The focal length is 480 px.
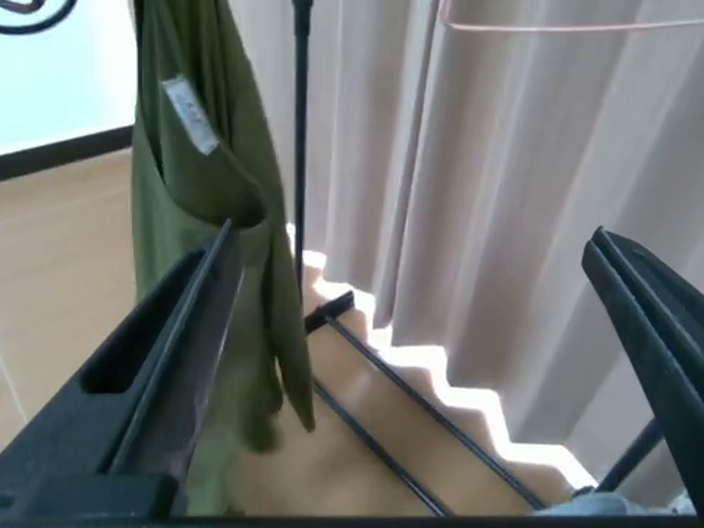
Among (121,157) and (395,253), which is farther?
(121,157)

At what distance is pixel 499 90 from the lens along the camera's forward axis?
0.701m

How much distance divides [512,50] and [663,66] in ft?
0.639

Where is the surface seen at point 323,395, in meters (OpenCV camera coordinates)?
(-0.061, 0.293, 1.077)

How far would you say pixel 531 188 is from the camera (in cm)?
73.1

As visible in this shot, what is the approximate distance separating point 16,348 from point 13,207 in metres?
0.608

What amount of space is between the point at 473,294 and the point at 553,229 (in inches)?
9.65

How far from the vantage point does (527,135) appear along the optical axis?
0.699 meters

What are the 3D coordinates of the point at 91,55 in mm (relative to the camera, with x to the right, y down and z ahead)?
(-886, -715, 1693)

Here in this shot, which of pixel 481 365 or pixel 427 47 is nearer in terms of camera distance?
pixel 427 47

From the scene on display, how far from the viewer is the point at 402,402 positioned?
3.484 ft

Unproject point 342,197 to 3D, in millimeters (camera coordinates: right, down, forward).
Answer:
(-18, -144, 1046)

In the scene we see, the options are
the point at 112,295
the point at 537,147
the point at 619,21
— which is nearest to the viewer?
the point at 619,21

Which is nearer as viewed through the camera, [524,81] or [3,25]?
[524,81]

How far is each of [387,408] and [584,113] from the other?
71.2cm

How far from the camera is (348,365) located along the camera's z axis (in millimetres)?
1133

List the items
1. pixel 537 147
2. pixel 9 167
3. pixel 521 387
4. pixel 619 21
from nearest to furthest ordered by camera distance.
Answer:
pixel 619 21
pixel 537 147
pixel 521 387
pixel 9 167

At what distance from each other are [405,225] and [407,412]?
41.0cm

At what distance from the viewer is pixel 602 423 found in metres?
0.877

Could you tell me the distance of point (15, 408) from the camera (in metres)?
1.079

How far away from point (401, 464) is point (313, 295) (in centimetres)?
49.9

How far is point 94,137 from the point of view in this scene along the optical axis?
1824mm

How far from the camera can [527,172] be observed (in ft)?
2.379
